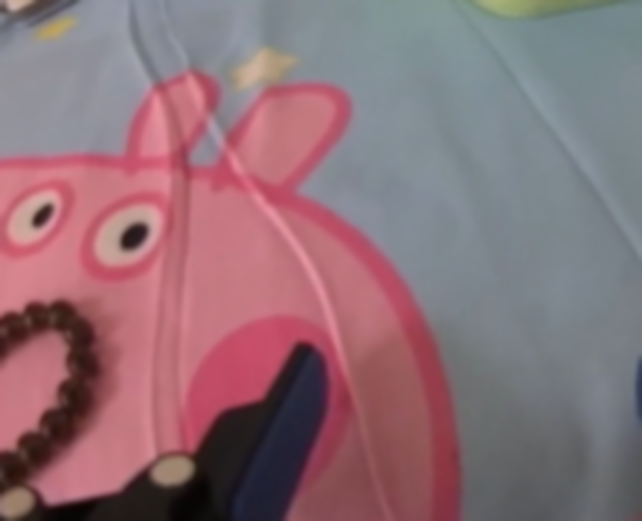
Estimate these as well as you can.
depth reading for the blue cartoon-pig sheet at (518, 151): 174 mm
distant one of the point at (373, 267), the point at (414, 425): the point at (373, 267)
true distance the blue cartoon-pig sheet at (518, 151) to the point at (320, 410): 108 mm
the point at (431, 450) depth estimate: 122 mm
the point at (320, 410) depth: 114 mm
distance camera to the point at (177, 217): 178 mm
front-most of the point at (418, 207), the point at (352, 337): the point at (352, 337)
